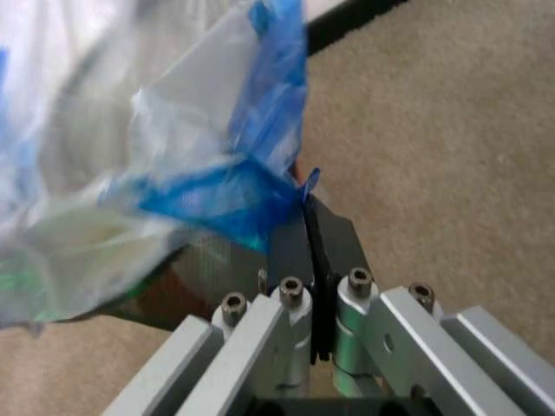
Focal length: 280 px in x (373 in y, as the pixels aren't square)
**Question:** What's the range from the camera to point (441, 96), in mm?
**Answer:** Roughly 435 mm.

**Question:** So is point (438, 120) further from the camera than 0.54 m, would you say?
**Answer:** no

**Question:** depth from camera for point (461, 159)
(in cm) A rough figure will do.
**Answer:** It's roughly 39 cm from the lens.

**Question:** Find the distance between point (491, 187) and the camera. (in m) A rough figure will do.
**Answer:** Maybe 0.36 m.

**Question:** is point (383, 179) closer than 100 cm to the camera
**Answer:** yes

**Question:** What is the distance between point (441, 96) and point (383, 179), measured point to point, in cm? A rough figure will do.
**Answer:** About 14 cm, straight-line.

